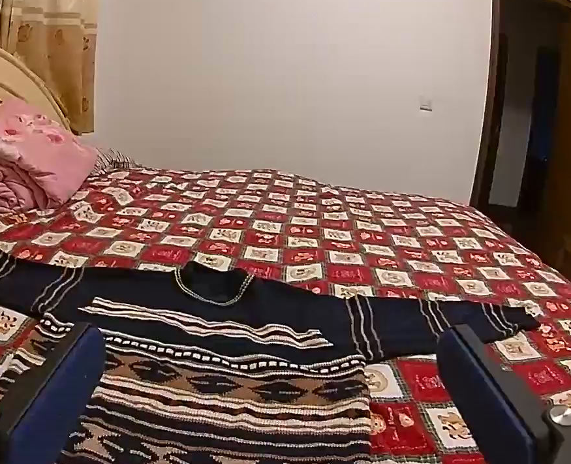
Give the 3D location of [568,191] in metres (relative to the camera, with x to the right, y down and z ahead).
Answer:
(2.146, -0.274, 2.467)

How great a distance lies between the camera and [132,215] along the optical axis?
1080 millimetres

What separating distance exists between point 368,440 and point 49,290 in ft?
1.859

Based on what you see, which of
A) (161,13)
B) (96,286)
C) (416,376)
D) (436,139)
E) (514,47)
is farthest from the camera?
(514,47)

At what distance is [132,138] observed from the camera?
92.88 inches

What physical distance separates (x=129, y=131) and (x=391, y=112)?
168.6 cm

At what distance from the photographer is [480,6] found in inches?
85.96

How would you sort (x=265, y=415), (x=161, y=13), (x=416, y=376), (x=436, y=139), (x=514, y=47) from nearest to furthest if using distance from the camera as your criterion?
1. (x=265, y=415)
2. (x=416, y=376)
3. (x=161, y=13)
4. (x=436, y=139)
5. (x=514, y=47)

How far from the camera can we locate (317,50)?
2.297 metres

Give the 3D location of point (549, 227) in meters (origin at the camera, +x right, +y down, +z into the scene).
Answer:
(2.085, -0.010, 2.663)

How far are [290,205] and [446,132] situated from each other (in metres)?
1.664

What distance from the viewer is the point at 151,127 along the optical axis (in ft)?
7.732

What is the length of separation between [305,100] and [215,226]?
62.00 inches

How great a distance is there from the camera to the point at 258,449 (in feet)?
1.245

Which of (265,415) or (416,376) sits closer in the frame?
(265,415)

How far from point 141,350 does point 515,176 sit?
4462mm

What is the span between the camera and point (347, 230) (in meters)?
1.162

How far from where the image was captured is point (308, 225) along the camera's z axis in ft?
3.853

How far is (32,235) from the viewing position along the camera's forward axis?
82.3 centimetres

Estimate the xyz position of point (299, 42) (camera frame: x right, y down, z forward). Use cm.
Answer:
(9.6, -116.2, 227.2)

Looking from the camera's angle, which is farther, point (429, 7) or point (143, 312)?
point (429, 7)

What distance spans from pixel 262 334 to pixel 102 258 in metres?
0.408

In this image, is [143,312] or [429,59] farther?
[429,59]
